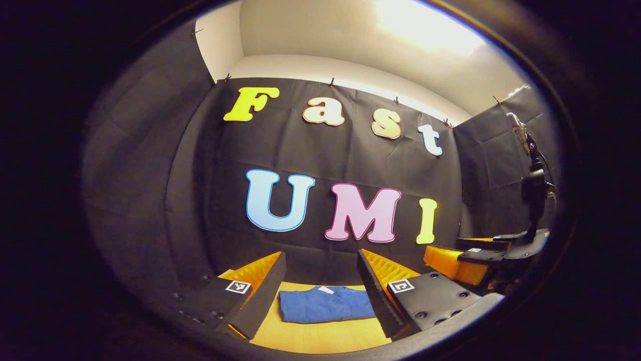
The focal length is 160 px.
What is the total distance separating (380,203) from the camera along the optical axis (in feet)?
2.711

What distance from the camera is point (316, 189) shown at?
31.79 inches

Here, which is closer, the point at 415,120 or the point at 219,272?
the point at 219,272

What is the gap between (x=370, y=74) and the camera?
1.239 m

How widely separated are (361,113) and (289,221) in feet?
2.809

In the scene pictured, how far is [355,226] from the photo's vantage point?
780mm

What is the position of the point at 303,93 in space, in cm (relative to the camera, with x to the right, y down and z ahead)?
(-11.2, -68.3, 90.2)

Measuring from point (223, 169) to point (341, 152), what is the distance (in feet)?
2.187

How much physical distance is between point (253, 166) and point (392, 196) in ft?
2.591

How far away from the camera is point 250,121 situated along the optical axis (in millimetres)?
829

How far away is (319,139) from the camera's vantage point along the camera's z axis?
871 millimetres

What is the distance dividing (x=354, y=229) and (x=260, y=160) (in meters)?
0.638

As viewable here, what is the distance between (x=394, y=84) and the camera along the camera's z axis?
49.40 inches

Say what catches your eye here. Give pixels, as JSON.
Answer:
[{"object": "bench", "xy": [320, 338]}]

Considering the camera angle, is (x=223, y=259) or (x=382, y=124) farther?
(x=382, y=124)

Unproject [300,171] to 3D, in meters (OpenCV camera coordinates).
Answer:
(-0.099, -0.073, 0.814)

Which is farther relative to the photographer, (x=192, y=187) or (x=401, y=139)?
(x=401, y=139)

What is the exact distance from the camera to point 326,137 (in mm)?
882
